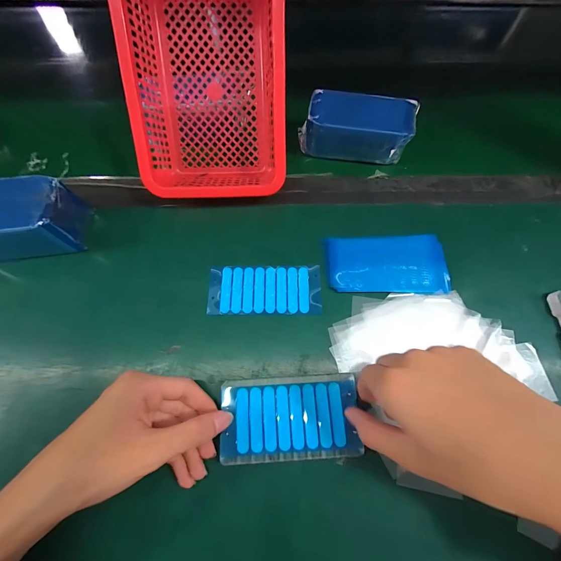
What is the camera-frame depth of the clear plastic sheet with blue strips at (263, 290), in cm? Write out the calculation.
Edge pixels: (208, 291), (321, 290)
Real size parallel to the image plane: about 12.0 cm
Size in the image = sqrt((321 - 208)^2 + (291 - 290)^2) = 113 px
Focal length: about 280 px
Depth = focal length * real size / size in the image = 280 * 12.0 / 113 = 29.7 cm
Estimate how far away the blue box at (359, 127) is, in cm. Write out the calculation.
Edge pixels: (305, 120), (415, 134)
Real size parallel to the image plane: about 14.0 cm
Size in the image = sqrt((415 - 305)^2 + (134 - 120)^2) = 111 px
Depth = focal length * real size / size in the image = 280 * 14.0 / 111 = 35.3 cm
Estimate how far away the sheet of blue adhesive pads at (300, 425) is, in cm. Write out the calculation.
Edge pixels: (218, 456), (364, 446)
Real size parallel to the image plane: about 12.8 cm
Size in the image = sqrt((364 - 218)^2 + (456 - 446)^2) = 146 px
Depth = focal length * real size / size in the image = 280 * 12.8 / 146 = 24.5 cm
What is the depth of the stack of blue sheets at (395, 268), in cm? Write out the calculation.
Edge pixels: (325, 268), (446, 263)
Real size parallel to the image plane: about 13.1 cm
Size in the image = sqrt((446 - 325)^2 + (268 - 263)^2) = 121 px
Depth = focal length * real size / size in the image = 280 * 13.1 / 121 = 30.3 cm
